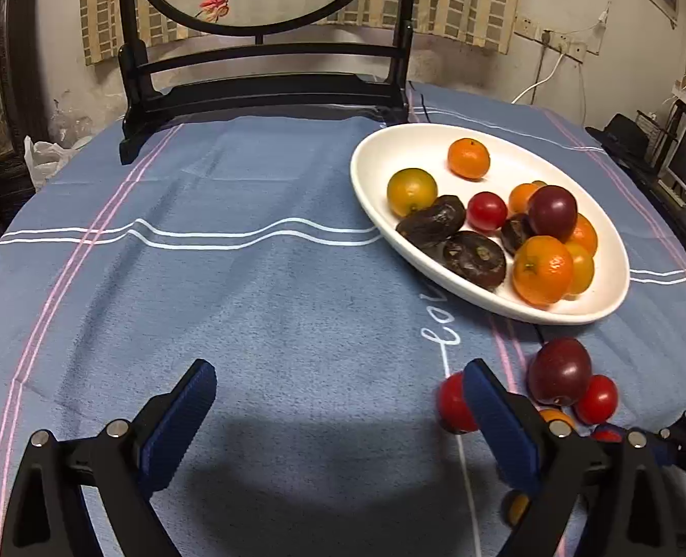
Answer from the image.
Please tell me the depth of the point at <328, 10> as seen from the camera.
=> ~26.2 centimeters
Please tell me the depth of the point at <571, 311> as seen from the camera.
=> ~17.7 centimeters
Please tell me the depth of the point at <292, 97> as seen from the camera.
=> ~33.9 centimeters
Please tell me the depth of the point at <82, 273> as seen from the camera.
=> ~17.8 centimeters
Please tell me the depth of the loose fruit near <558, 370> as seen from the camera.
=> ~12.8 centimeters
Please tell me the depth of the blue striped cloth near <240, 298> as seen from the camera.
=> ~17.8 centimeters
